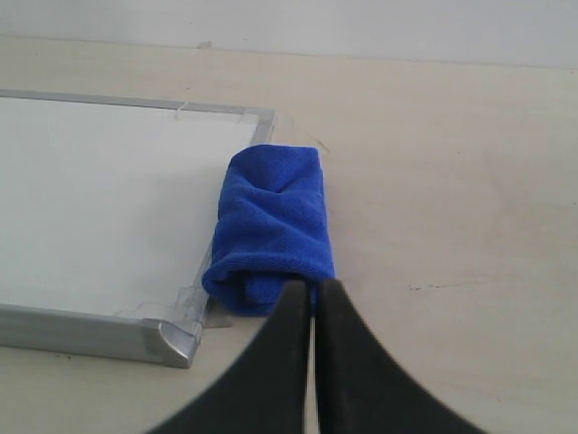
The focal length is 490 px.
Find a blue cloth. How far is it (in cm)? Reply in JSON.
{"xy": [271, 240], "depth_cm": 30.2}
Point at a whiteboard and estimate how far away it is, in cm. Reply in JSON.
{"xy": [110, 182], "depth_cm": 43.2}
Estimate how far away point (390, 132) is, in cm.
50.7
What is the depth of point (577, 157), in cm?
47.2
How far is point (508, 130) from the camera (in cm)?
51.2
